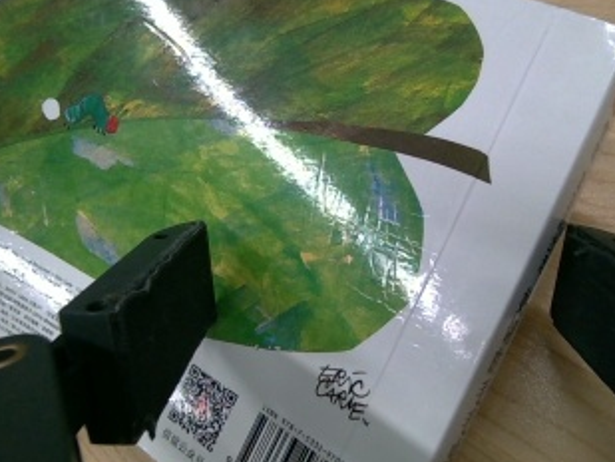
What's the camera depth reading for the spot at (418, 112), in centimeters? Answer: 8.3 cm or so.
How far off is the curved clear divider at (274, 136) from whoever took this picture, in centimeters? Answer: This image doesn't seem to have a curved clear divider in it.
As seen in the photo, which lies farther from the camera: the spot at (6, 351) or the cover at (275, 144)? Answer: the cover at (275, 144)
Compute the depth of the spot at (32, 277) in camera coordinates. I need it in centimeters. Answer: 11.3 cm or so.
